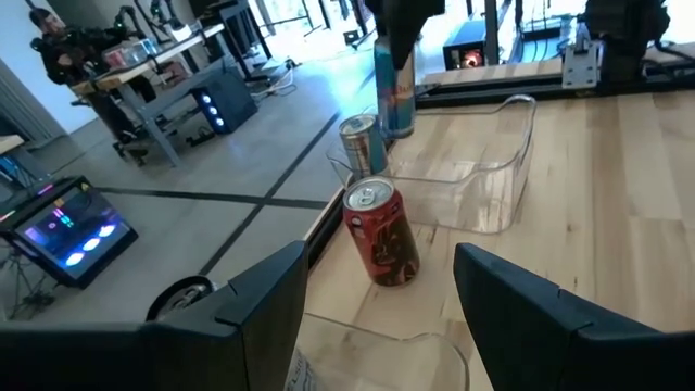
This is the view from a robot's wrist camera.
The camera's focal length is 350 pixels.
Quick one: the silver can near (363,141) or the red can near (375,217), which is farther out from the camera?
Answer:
the silver can
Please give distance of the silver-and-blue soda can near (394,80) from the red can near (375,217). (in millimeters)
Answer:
approximately 200 mm
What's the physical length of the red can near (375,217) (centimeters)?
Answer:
approximately 12.8 cm
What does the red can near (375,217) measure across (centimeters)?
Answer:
approximately 5.9 cm
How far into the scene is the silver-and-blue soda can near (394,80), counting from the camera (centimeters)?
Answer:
approximately 45.1 cm
